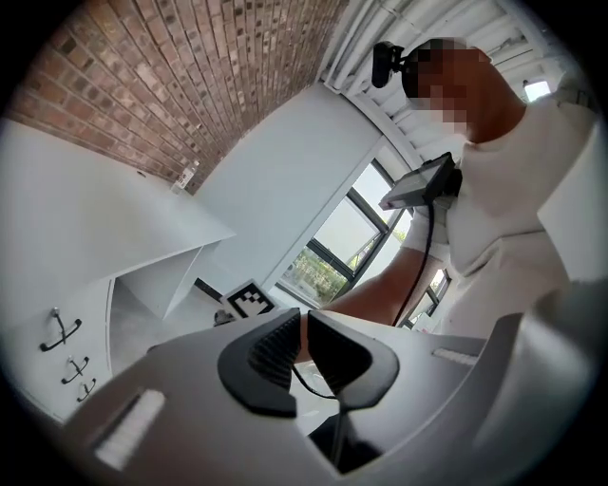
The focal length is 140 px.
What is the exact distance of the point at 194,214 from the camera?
66.7 cm

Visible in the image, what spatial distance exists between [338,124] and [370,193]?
102.6 centimetres

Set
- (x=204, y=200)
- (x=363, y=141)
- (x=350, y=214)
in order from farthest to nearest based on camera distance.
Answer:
(x=350, y=214)
(x=363, y=141)
(x=204, y=200)

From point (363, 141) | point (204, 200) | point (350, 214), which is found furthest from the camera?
point (350, 214)

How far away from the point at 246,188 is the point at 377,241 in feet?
6.056

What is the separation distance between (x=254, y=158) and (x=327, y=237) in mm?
1261

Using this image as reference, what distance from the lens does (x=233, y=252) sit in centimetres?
128.1

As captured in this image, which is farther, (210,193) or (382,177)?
(382,177)

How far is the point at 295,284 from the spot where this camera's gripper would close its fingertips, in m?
1.764

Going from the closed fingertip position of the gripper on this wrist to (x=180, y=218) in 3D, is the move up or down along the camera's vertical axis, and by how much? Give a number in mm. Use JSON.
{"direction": "up", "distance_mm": 152}

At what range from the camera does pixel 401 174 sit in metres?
1.720

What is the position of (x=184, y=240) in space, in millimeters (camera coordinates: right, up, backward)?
(-408, 2, -408)

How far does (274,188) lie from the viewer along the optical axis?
4.288ft

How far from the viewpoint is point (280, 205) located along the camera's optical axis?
1.339 m

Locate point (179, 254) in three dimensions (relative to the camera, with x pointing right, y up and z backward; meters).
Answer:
(-0.692, -0.076, -0.645)

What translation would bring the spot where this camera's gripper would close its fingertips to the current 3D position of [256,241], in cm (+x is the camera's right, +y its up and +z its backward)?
(-46.4, 5.0, -121.0)

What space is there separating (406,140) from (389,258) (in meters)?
1.758

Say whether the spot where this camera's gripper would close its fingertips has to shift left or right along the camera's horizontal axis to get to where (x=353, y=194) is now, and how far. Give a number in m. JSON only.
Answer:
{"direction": "right", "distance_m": 0.635}

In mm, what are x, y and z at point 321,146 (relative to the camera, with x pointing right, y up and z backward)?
(185, 1010, -1362)

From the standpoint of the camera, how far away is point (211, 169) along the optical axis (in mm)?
1119

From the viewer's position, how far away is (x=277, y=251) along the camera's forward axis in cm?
137.8

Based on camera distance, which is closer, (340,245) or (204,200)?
(204,200)

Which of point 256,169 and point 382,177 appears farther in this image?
point 382,177

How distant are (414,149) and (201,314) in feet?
10.179

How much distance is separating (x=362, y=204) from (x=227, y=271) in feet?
5.832

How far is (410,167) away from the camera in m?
1.609

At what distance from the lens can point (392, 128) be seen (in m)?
1.396
